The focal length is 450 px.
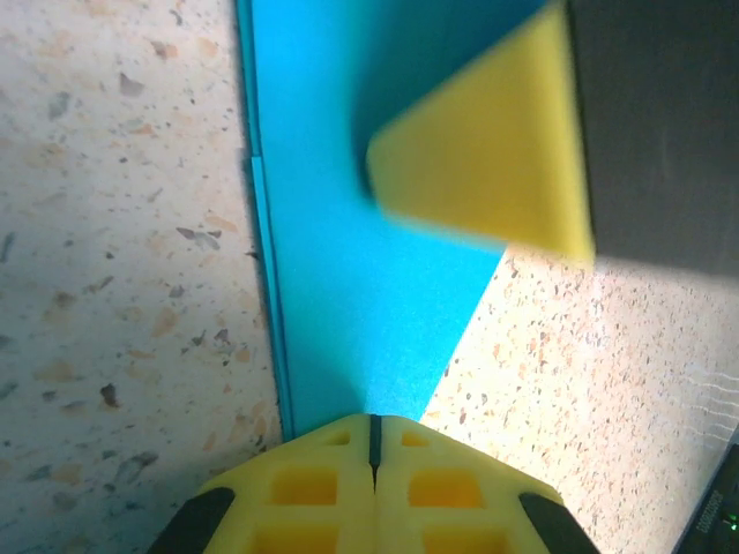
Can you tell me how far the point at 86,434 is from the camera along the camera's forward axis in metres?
0.062

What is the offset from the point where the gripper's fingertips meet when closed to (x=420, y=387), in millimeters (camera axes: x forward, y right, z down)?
(12, 11, -8)

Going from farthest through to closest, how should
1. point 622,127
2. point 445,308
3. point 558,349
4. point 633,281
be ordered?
point 633,281 > point 558,349 > point 445,308 > point 622,127

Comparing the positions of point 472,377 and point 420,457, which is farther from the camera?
point 472,377

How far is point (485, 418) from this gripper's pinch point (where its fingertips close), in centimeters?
4.6

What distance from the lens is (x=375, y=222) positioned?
0.091 meters

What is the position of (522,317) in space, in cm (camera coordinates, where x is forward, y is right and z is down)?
(13.4, 4.6, 1.2)

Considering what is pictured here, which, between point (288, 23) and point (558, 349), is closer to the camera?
point (288, 23)

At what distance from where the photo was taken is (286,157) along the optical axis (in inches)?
3.01

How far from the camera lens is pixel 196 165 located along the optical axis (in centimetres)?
6.8

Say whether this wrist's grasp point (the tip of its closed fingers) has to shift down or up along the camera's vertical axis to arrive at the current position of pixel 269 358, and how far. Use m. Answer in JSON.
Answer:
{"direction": "up", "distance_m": 0.020}

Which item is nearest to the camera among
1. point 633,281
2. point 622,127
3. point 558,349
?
point 622,127

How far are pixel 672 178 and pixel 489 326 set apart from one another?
0.223 feet

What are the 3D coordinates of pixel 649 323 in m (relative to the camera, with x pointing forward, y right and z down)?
(0.209, 0.131, 0.022)

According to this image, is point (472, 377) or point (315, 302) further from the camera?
point (472, 377)

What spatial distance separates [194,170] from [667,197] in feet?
0.224

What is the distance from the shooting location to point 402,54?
91mm

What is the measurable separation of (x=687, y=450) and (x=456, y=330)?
26.7 cm

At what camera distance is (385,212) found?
8.4cm

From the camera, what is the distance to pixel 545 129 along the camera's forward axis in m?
0.061

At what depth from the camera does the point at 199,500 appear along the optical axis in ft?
0.200

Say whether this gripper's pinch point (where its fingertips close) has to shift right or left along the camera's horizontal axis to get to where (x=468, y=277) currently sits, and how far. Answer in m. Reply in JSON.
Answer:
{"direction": "right", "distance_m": 0.023}

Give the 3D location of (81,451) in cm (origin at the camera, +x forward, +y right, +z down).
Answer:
(6.1, -4.0, 2.4)

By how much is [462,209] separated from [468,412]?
0.224 ft

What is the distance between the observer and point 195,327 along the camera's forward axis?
0.070 metres

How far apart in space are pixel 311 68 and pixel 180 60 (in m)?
0.022
